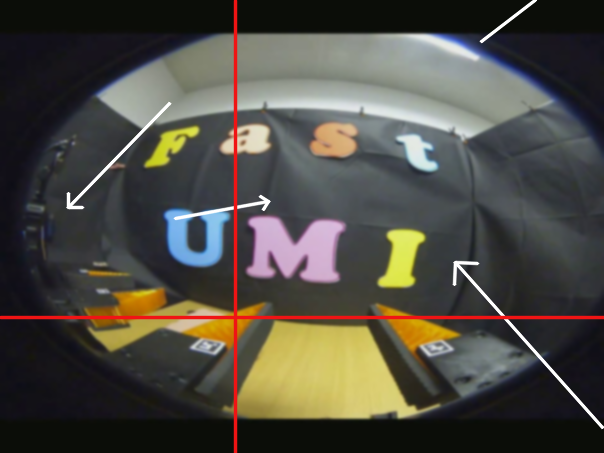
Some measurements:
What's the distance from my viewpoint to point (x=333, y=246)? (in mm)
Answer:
From the viewpoint of this photo, point (x=333, y=246) is 659 mm away.
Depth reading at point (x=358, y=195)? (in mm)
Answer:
The range from the camera to point (x=358, y=195) is 657 mm.
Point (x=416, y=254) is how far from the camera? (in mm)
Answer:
Relative to the camera, point (x=416, y=254) sits at a depth of 630 mm.
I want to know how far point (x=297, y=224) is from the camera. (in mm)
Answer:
The depth of point (x=297, y=224) is 672 mm.
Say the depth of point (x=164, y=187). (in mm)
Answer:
As far as I can tell, point (x=164, y=187) is 721 mm from the camera.
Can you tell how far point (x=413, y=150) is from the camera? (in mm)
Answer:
In camera coordinates, point (x=413, y=150) has a depth of 642 mm.
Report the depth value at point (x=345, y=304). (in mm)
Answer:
Along the camera's viewing axis, point (x=345, y=304) is 657 mm out.
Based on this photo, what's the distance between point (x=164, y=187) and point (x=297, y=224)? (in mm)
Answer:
distance from point (x=164, y=187) to point (x=297, y=224) is roughly 717 mm
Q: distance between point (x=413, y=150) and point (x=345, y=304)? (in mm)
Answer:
From point (x=413, y=150) to point (x=345, y=304) it is 781 mm.
